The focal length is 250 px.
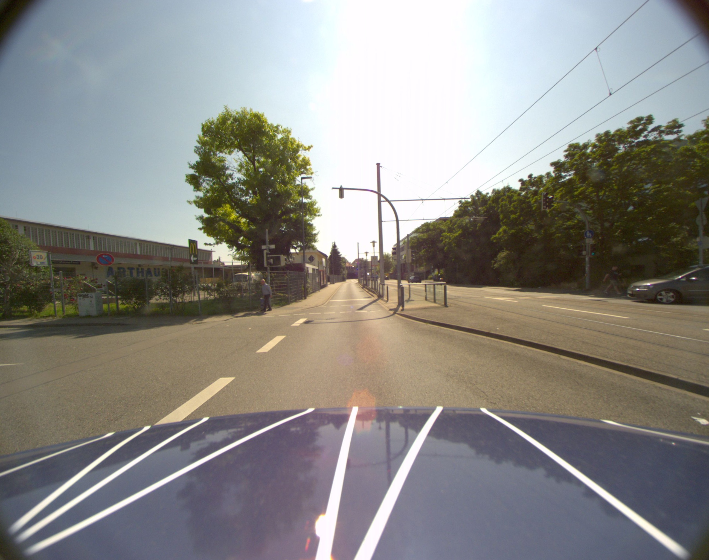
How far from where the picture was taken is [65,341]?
8049 millimetres

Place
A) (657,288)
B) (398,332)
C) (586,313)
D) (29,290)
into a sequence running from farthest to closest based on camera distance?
(29,290) > (657,288) > (586,313) > (398,332)

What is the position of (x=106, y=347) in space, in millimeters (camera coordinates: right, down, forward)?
(-6935, 1797, 6926)

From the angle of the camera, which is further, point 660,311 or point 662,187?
point 662,187

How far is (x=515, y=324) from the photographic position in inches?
290

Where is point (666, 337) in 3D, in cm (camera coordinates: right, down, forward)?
(691, 120, 554)

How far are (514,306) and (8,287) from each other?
76.8ft

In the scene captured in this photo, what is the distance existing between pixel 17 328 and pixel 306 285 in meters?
14.7

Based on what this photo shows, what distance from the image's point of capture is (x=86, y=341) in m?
7.76

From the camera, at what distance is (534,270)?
73.7 ft

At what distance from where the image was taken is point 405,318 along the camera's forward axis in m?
9.25

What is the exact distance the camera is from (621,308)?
976cm

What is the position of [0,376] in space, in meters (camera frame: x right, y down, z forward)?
(-7.15, 1.88, 5.01)

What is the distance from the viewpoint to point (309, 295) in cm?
2218

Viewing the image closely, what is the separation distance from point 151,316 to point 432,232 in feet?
148

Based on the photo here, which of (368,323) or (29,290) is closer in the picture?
(368,323)

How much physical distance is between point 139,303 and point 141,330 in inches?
154

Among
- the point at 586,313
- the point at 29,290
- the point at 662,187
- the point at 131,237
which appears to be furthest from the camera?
the point at 131,237

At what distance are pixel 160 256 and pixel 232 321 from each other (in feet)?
135

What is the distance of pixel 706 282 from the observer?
9.70 metres

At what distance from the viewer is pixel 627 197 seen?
17765 mm

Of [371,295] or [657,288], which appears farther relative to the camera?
[371,295]

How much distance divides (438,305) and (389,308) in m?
2.47
